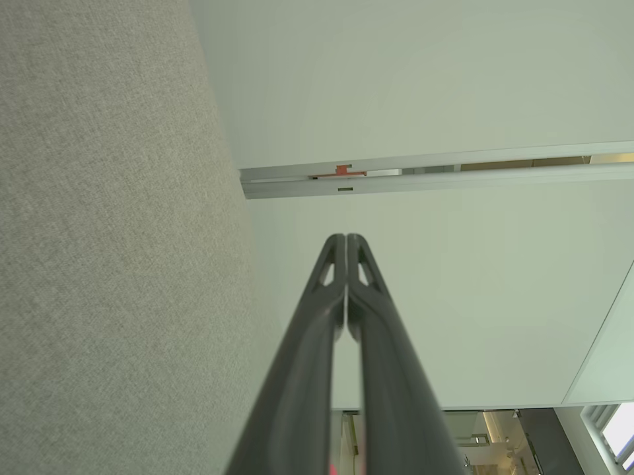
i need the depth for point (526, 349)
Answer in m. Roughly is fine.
1.00 m
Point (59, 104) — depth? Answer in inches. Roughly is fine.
7 in
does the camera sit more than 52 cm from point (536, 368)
yes
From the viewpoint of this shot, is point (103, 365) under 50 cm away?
yes
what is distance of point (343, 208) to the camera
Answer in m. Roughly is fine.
0.79 m
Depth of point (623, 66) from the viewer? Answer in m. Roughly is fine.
0.56 m
